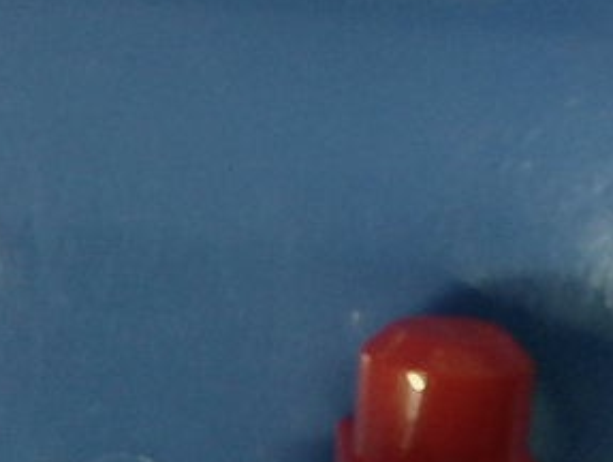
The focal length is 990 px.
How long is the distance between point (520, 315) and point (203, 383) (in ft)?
0.180

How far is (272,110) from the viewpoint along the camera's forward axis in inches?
6.36

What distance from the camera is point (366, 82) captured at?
0.161m

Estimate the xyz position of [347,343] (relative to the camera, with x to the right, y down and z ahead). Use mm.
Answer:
(7, 19, 168)

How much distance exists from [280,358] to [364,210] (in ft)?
0.094

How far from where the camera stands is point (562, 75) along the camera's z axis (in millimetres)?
160

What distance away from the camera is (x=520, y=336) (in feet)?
0.549

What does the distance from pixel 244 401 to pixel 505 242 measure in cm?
5.2

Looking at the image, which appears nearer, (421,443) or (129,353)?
(421,443)

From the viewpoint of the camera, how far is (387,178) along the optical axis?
0.163 meters

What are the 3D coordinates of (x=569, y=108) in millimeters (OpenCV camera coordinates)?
(43, -20, 161)

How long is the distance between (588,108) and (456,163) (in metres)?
0.024

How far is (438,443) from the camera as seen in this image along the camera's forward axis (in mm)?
143

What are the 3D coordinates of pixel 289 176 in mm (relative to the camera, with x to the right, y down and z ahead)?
(-3, -9, 163)

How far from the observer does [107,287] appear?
0.545 ft

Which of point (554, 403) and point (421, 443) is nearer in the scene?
point (421, 443)

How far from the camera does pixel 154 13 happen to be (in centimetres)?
15.9

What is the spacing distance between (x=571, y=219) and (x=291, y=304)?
0.161 ft

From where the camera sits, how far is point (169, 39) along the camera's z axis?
0.160 m
